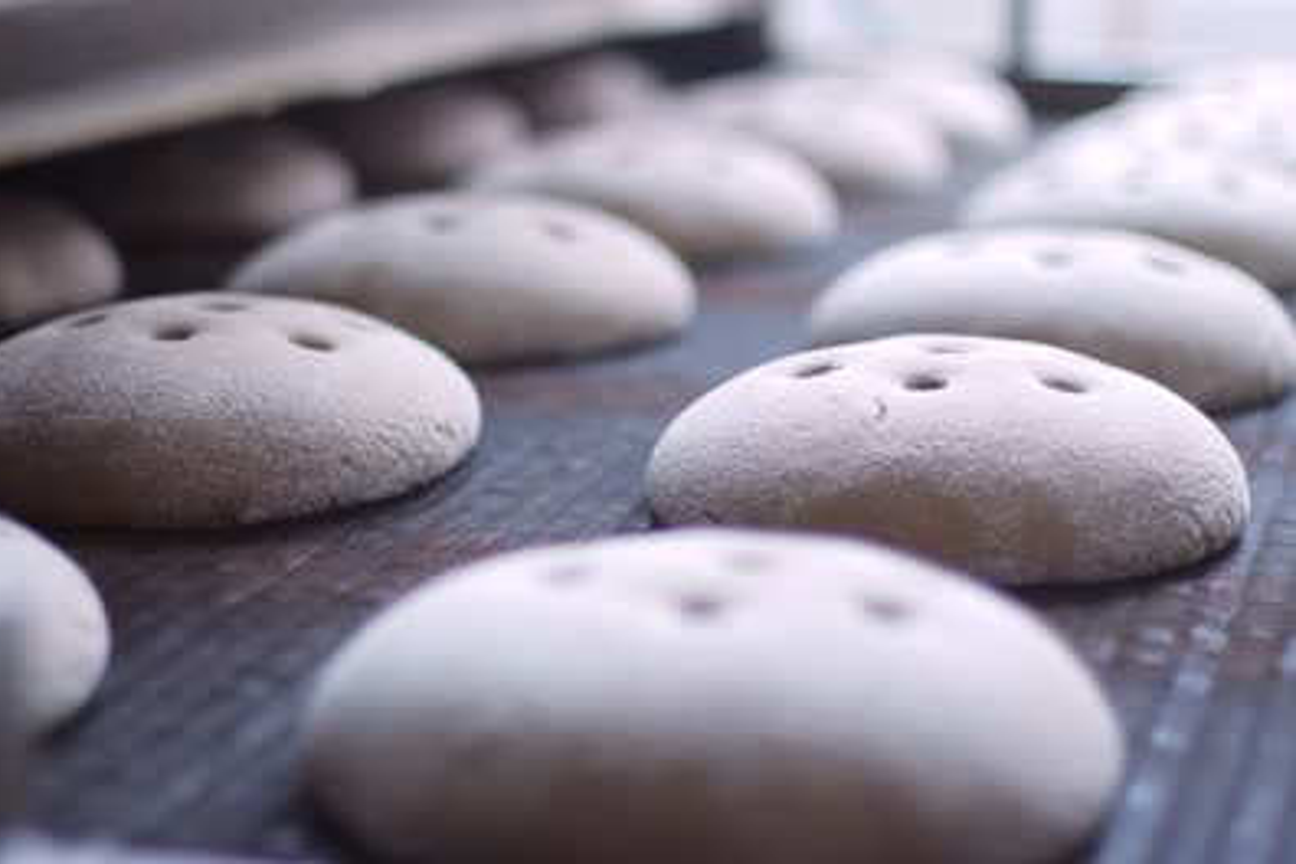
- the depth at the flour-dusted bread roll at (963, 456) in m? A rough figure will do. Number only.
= 1.2
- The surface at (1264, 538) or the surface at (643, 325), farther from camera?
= surface at (643, 325)
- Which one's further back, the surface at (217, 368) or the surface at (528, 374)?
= surface at (528, 374)
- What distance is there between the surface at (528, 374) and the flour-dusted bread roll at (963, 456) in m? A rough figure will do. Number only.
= 0.4
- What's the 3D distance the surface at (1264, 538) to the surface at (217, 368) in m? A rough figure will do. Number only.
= 0.4
